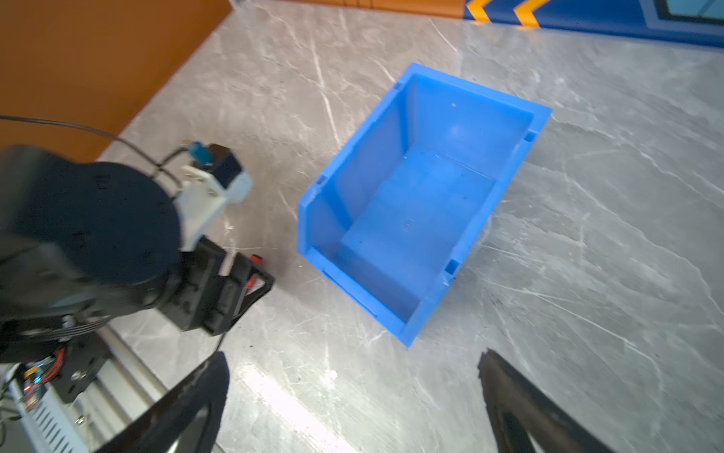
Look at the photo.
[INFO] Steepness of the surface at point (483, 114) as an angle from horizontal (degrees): 86
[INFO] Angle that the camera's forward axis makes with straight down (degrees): 25
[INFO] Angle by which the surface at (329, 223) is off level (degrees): 89
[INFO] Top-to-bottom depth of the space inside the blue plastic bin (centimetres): 10.8
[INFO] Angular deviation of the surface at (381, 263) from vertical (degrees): 90
